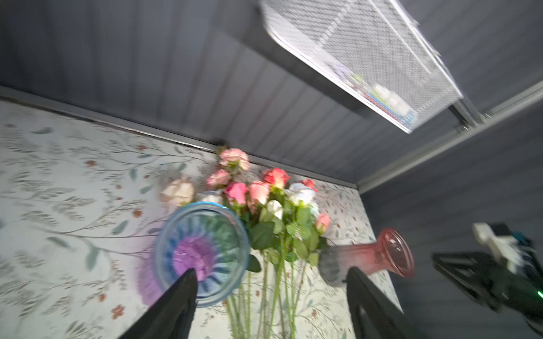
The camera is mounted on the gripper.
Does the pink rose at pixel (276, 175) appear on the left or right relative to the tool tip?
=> Right
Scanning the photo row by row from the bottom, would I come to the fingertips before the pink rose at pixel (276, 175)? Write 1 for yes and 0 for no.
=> 1
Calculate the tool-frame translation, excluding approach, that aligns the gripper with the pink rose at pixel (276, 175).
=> Right: 1.7 cm; down: 15.8 cm
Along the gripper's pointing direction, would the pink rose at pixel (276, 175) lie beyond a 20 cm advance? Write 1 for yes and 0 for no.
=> 1
